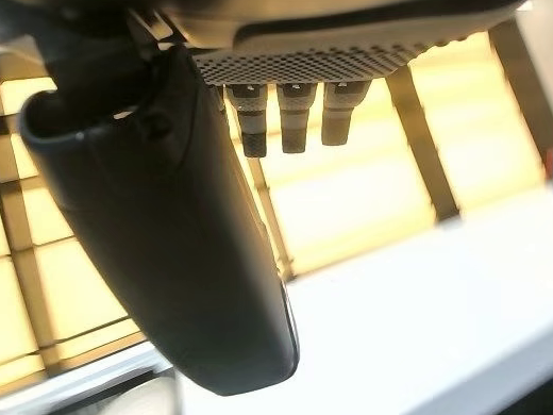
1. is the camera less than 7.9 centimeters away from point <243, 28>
yes
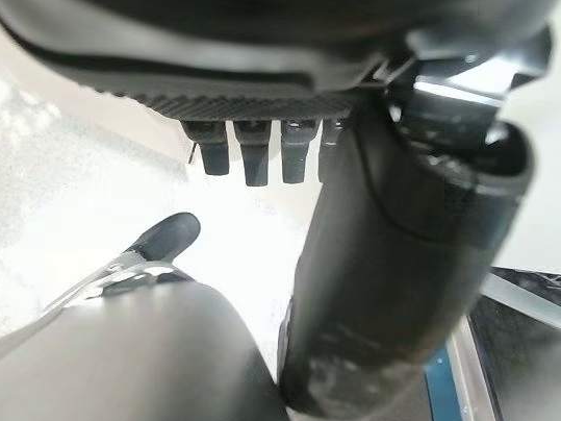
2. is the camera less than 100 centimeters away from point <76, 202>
yes
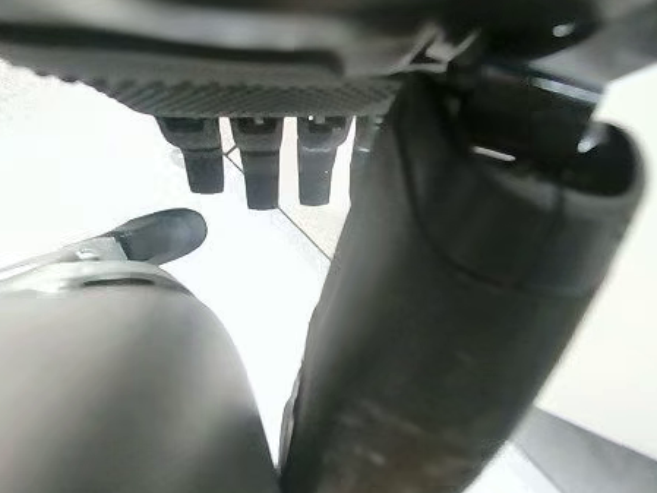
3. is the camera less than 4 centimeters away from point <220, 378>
no
